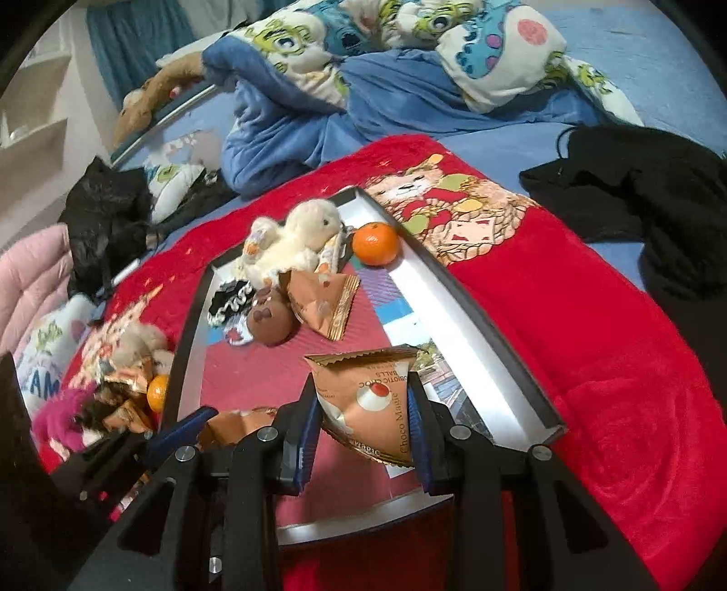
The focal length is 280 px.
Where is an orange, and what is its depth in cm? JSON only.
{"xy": [375, 245], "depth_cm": 21.7}
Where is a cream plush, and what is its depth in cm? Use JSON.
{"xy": [273, 249], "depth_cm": 22.5}
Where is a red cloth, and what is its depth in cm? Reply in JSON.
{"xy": [551, 276], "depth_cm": 16.2}
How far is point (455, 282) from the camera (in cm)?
14.7
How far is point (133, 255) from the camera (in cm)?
74.4
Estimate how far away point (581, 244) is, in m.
0.17
